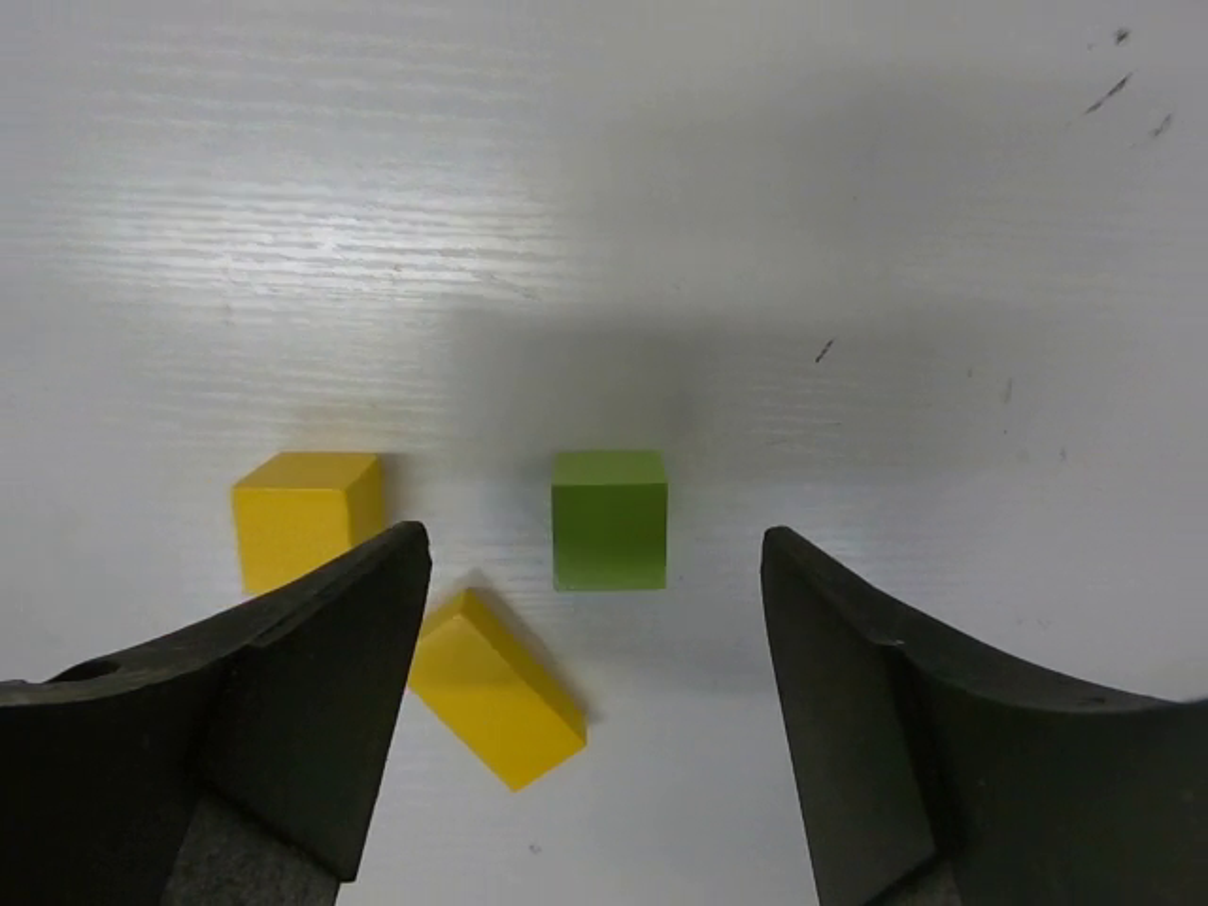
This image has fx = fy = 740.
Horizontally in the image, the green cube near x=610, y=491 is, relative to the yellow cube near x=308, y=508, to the right.
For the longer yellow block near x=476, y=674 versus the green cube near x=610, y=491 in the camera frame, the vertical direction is down.
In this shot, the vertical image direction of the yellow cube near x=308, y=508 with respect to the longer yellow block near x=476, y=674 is up.
